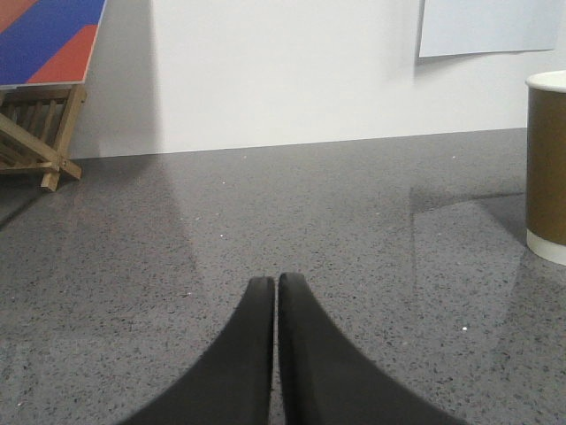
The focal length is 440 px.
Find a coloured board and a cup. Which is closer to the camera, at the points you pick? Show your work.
Coloured board: pixel (64, 64), depth ~ 45.4 cm
Cup: pixel (546, 168), depth ~ 31.4 cm
Depths: 31.4 < 45.4
Closer: cup
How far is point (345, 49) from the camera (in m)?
0.632
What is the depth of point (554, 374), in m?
0.223
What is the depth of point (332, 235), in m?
0.375
